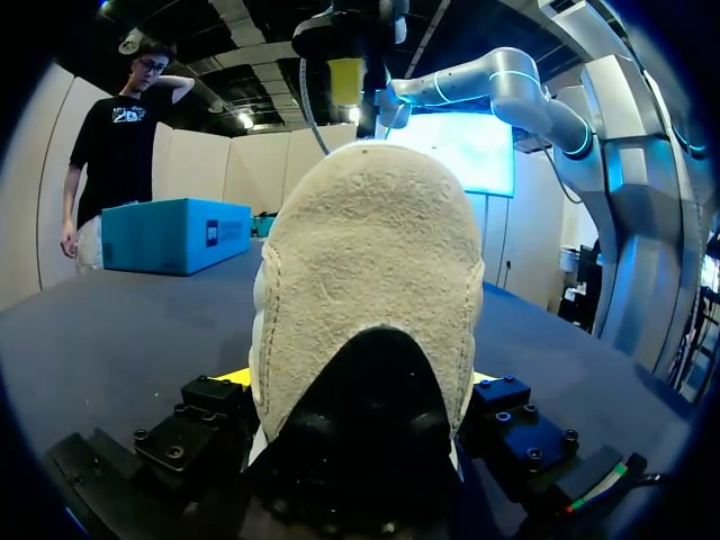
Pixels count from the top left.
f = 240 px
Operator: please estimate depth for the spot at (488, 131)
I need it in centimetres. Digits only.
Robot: 127
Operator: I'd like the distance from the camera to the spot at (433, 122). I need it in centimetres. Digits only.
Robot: 150
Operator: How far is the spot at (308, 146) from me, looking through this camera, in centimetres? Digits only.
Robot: 221
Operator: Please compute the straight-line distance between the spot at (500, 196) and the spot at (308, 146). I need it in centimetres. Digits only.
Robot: 190
